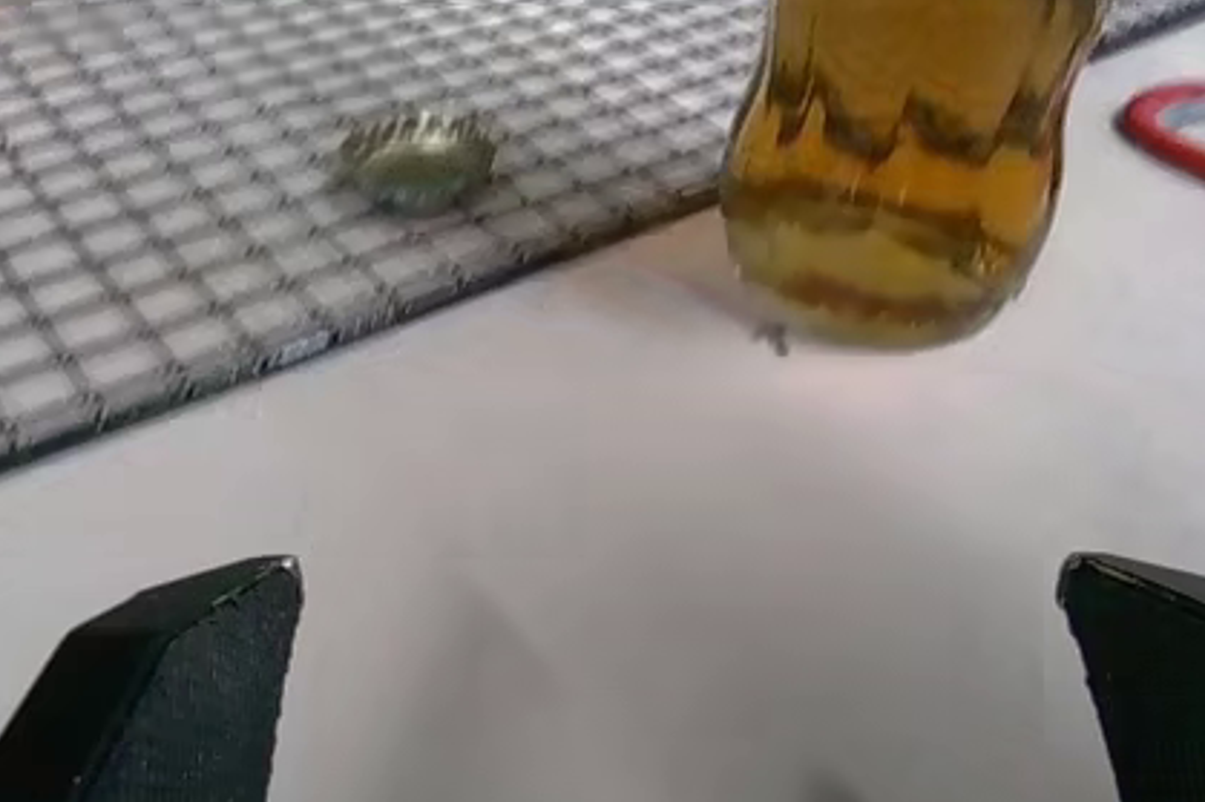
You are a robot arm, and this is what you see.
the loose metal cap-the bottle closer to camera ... bottle
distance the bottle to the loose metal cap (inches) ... 3.6
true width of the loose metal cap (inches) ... 1.1
